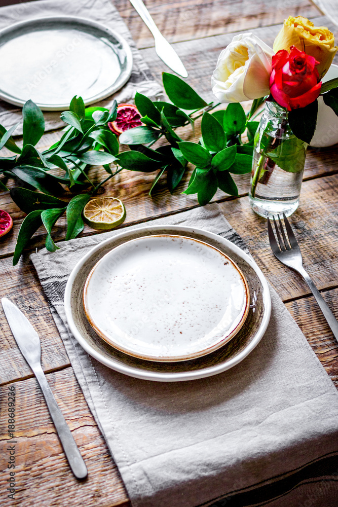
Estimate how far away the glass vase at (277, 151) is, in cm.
78.6
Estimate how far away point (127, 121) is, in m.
1.027
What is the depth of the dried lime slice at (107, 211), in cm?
85.1
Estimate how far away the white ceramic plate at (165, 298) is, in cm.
66.0
